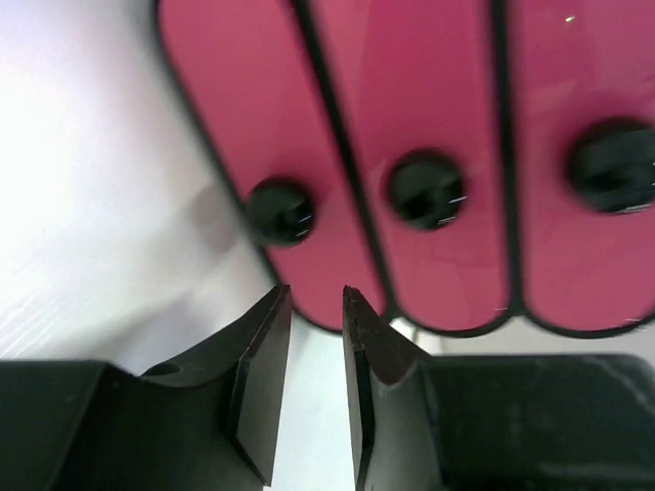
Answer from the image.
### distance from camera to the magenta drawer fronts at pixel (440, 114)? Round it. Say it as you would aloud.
Fourteen centimetres.

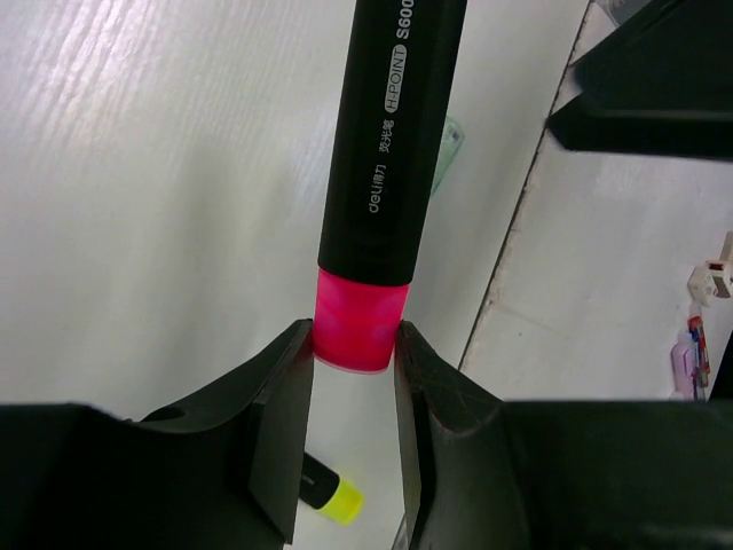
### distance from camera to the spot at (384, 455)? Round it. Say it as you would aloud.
Thirty-five centimetres.

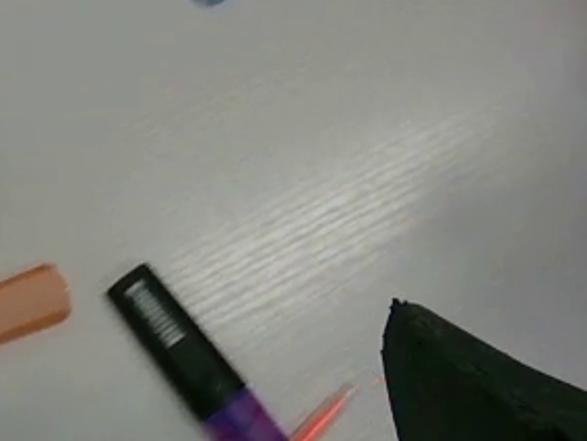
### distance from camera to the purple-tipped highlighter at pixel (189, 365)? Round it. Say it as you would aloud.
Thirty-six centimetres.

